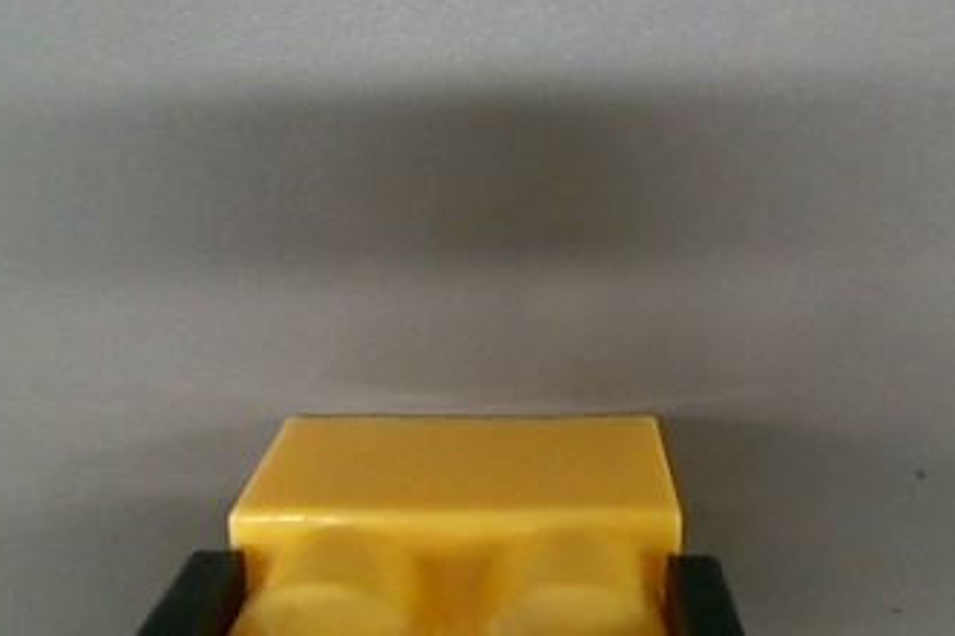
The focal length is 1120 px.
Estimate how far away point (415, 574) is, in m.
0.154
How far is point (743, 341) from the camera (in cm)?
18.7
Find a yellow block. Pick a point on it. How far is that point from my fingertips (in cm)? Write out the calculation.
Where the fingertips would meet: pixel (453, 609), depth ~ 16.4 cm
Yellow block: pixel (441, 562), depth ~ 15.5 cm
Ahead = object depth - fingertip depth = 15.5 - 16.4 = -0.9 cm
Right of the fingertips ~ -0.1 cm
Down from the fingertips ~ -1.0 cm
Total distance = sqrt(ahead**2 + right**2 + down**2) = sqrt((-0.9)**2 + (-0.1)**2 + (-1.0)**2) = 1.3 cm
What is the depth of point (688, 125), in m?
0.181
